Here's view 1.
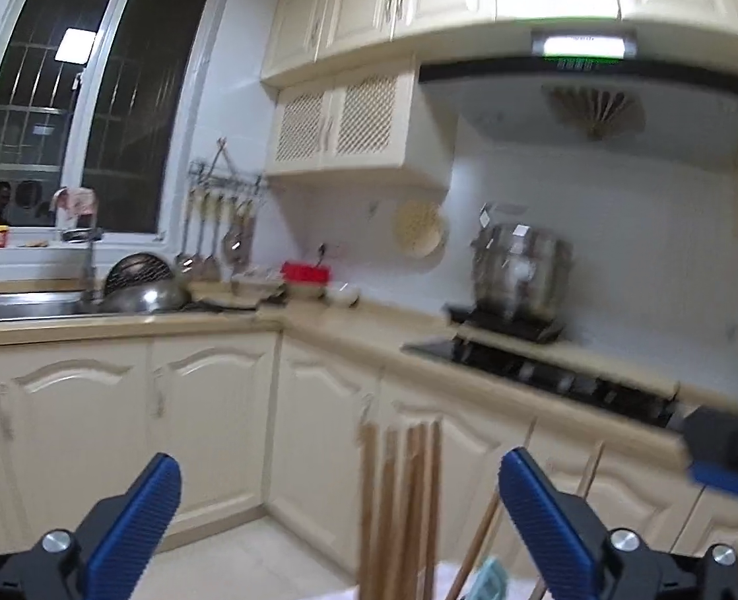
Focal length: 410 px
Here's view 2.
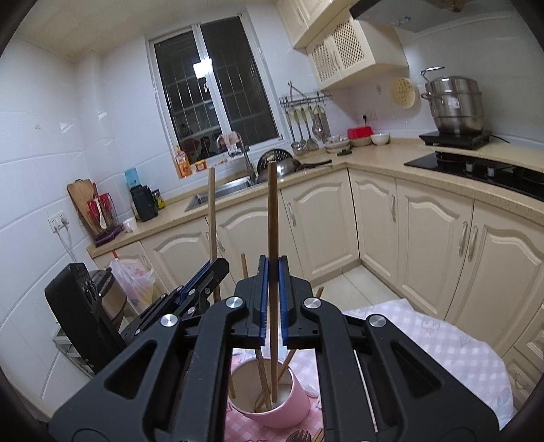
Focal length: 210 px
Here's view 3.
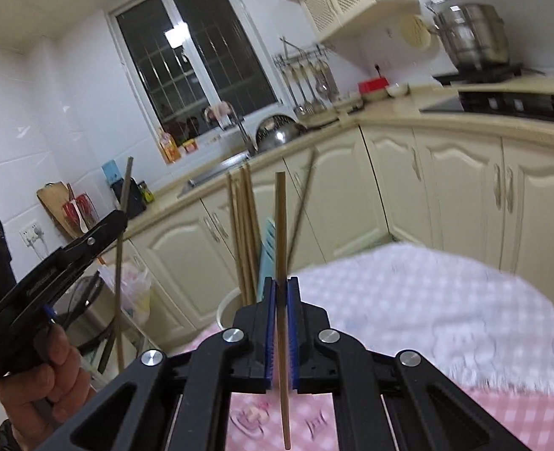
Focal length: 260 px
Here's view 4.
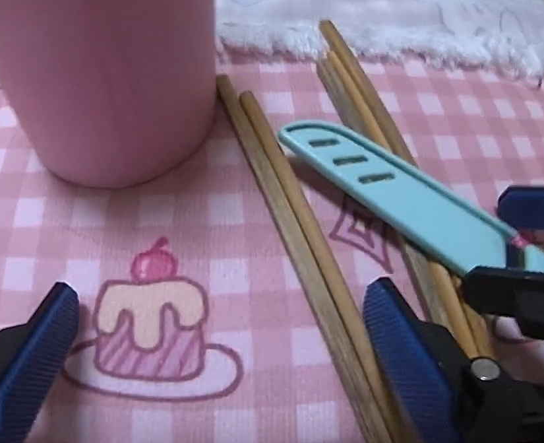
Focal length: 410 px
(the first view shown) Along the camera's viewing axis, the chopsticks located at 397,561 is sixteen centimetres out.
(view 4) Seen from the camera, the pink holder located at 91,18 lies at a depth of eight centimetres.
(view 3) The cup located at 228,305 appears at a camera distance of thirty centimetres.
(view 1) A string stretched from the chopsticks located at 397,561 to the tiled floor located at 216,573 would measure one hundred twenty-one centimetres.
